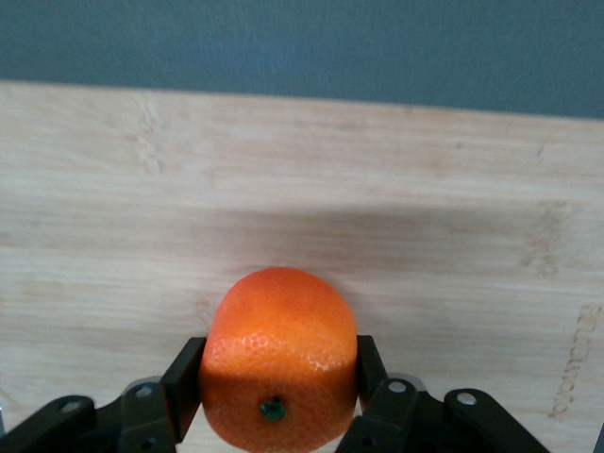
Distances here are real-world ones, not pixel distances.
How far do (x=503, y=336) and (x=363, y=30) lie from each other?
6.26 inches

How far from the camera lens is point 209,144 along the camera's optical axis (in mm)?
158

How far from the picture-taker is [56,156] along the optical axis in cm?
16.1

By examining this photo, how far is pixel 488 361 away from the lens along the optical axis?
0.185 metres

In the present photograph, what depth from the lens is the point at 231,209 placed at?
0.166 meters

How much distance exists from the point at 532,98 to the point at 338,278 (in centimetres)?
12.0

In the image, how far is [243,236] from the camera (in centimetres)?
16.9

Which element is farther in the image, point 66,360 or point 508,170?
point 66,360

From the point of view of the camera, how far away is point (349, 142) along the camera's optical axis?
0.157 meters

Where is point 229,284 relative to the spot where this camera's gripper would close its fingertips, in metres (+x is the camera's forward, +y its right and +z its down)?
(0.011, -0.026, -0.036)

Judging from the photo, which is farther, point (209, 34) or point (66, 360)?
point (66, 360)

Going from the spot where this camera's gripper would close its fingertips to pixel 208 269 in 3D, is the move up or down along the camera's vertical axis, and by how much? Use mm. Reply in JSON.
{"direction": "up", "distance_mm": 44}

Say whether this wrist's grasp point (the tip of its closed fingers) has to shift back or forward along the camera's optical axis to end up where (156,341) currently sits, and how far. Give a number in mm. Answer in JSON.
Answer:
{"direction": "forward", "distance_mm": 21}

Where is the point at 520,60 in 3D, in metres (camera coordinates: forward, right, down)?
(0.159, 0.095, -0.075)

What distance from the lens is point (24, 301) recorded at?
0.594 feet

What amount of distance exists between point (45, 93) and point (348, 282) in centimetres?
15.7

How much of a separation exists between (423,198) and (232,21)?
11.4cm

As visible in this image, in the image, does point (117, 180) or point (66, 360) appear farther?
point (66, 360)

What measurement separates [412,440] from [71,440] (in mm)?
93

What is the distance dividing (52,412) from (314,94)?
0.148 m

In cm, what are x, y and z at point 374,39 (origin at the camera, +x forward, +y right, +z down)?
(15.8, 3.0, -8.3)

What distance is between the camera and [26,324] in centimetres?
18.5

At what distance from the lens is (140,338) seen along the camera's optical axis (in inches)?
7.28

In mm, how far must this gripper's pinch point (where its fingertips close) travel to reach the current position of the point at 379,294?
57

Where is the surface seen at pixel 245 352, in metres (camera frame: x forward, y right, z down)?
(0.124, -0.020, 0.041)
